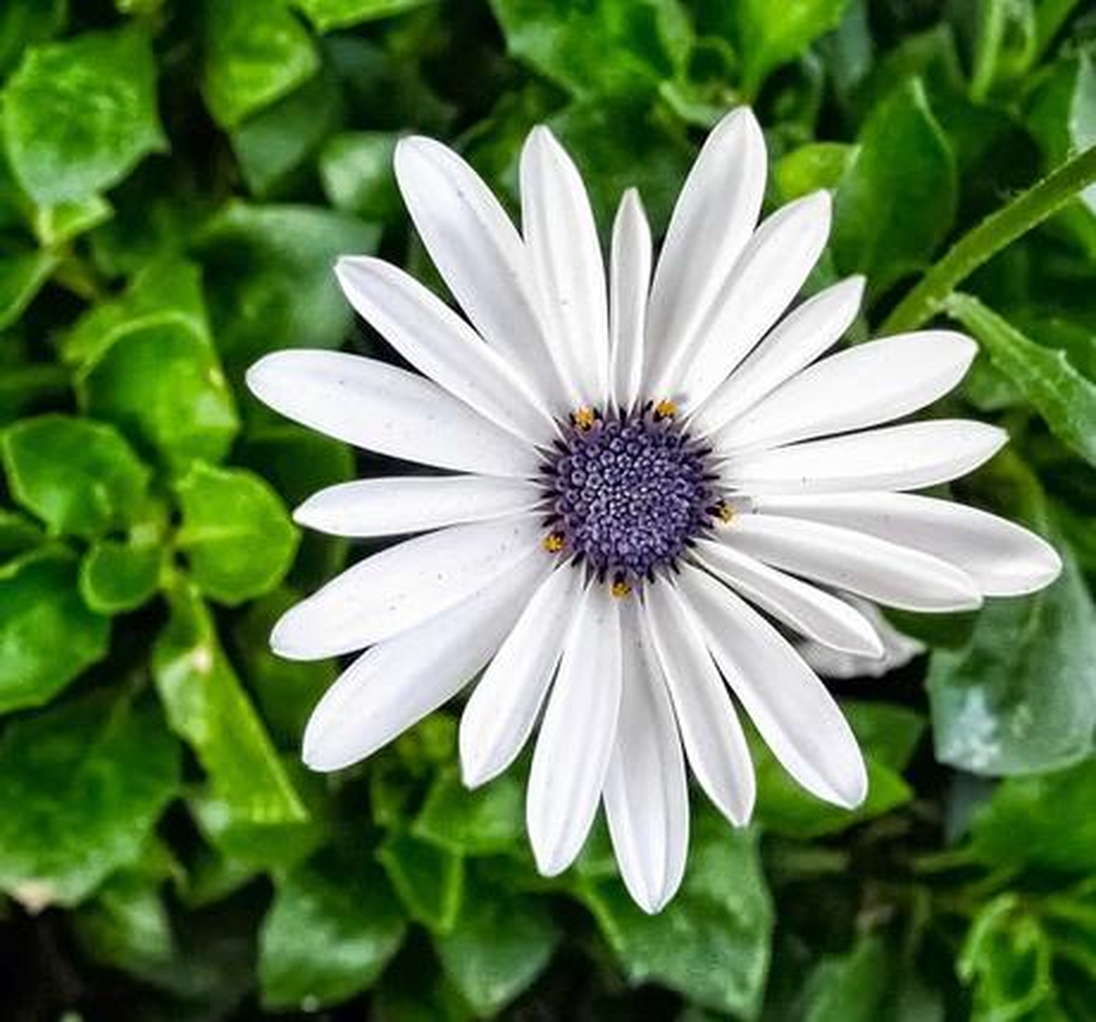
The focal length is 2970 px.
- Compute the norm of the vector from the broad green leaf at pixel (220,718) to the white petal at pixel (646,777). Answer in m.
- Approximately 0.050 metres.
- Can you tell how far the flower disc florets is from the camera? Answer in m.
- Approximately 0.243 metres.
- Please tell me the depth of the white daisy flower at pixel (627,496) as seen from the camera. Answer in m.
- Approximately 0.242 metres.
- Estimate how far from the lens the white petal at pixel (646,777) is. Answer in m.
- Approximately 0.227 metres.
